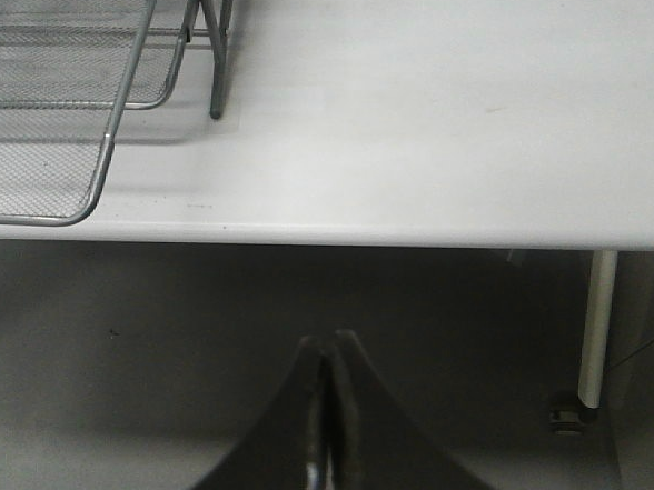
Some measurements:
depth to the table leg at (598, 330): 34.7 in
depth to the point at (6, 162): 18.7 in
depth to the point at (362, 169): 17.9 in
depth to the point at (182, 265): 46.8 in
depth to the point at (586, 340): 35.8 in
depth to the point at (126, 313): 47.3 in
